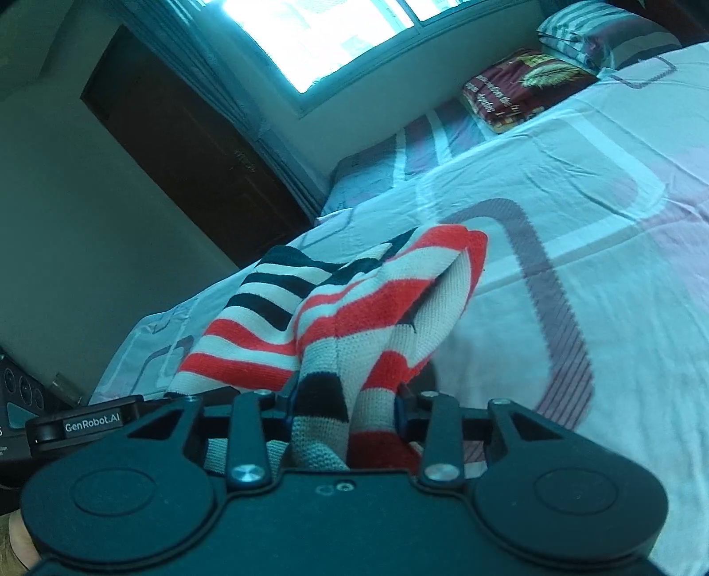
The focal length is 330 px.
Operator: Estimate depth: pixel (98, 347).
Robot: 151 cm.
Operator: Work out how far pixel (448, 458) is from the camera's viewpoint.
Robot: 6 cm.
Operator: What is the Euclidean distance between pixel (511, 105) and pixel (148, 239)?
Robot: 228 cm.
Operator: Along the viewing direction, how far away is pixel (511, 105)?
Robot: 86 cm.
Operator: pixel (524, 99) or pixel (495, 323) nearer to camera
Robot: Pixel (495, 323).
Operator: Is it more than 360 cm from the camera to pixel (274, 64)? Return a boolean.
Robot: False
